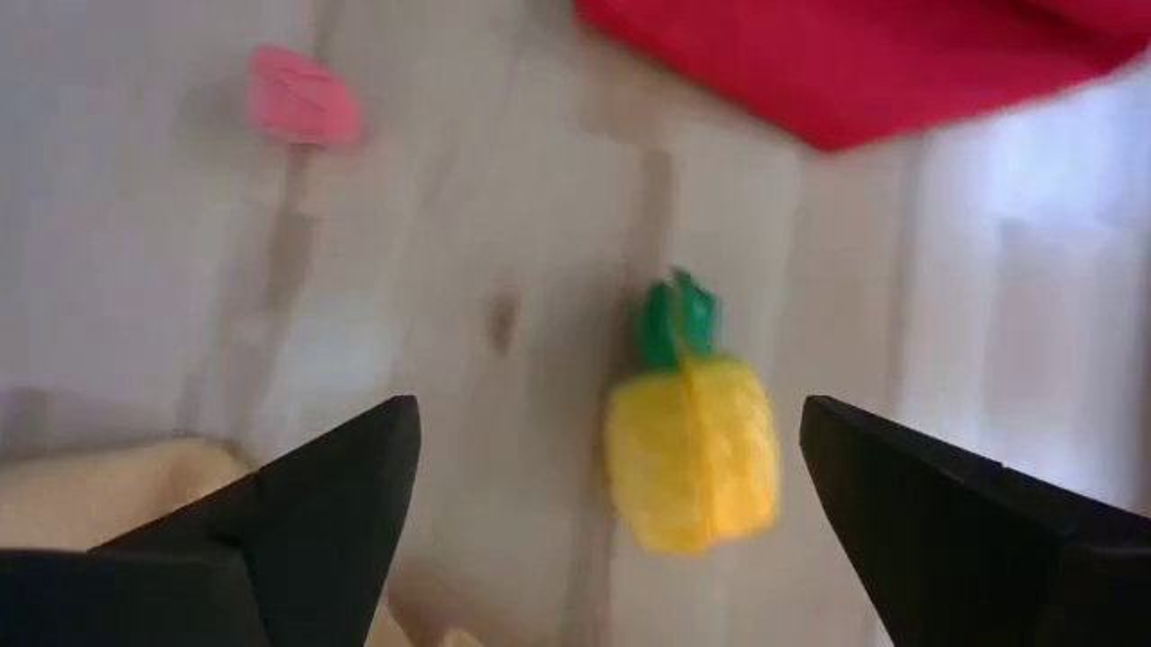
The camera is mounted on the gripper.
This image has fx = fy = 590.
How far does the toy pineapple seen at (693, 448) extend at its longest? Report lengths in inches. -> 3.0
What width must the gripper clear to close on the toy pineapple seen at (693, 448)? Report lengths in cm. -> 4.5
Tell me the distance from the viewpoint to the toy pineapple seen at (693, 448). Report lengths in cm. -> 15.2
